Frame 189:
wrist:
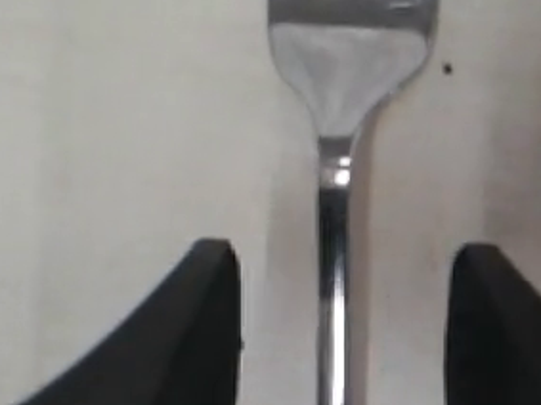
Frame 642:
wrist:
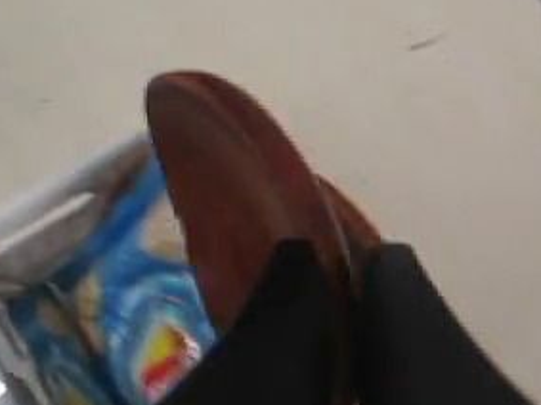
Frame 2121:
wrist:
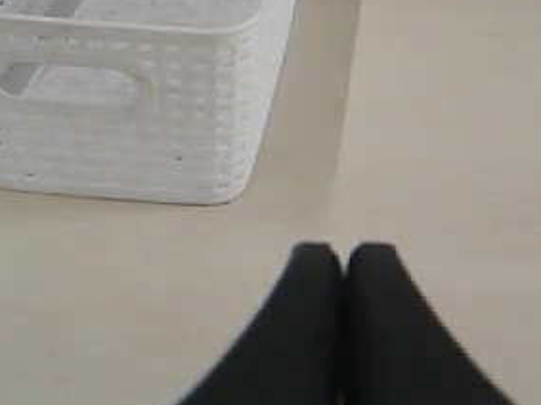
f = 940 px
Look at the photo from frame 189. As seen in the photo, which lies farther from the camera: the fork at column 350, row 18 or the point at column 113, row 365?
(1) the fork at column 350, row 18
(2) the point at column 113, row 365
(1) the fork at column 350, row 18
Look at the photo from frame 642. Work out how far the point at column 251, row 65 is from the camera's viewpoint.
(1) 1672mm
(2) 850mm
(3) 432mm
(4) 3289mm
(3) 432mm
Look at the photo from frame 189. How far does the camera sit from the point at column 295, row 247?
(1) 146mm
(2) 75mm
(1) 146mm
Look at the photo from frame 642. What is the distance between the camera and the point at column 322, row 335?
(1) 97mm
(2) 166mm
(1) 97mm
